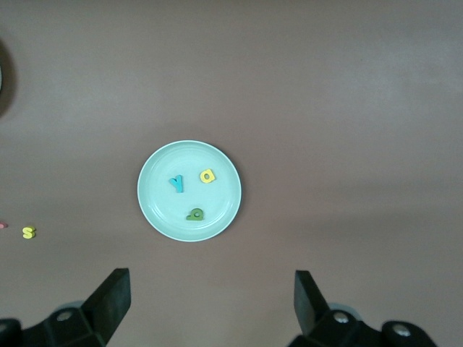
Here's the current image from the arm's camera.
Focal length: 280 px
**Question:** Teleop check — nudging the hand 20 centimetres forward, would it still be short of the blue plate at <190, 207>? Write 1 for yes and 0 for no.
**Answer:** 1

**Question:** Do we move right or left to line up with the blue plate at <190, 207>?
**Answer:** left

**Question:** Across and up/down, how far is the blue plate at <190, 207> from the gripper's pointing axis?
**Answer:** 7.1 centimetres left, then 5.2 centimetres down

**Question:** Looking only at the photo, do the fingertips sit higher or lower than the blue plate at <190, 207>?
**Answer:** lower

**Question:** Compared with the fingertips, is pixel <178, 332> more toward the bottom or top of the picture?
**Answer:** bottom

